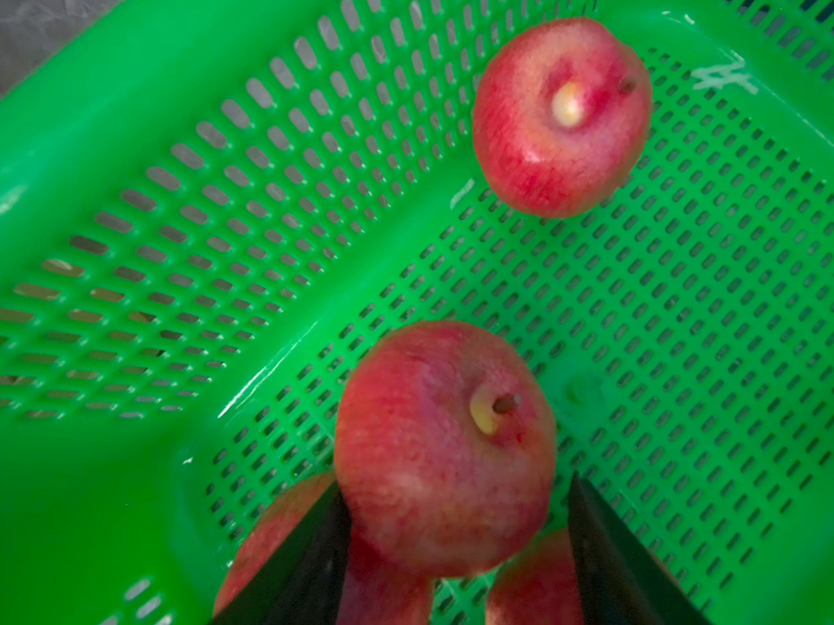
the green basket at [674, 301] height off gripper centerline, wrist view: up by 1.6 cm
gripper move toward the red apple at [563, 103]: right by 3.1 cm, then up by 8.6 cm, then forward by 6.2 cm
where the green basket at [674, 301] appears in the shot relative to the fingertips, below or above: above
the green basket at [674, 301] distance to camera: 15.4 cm
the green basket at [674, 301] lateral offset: right by 9.0 cm
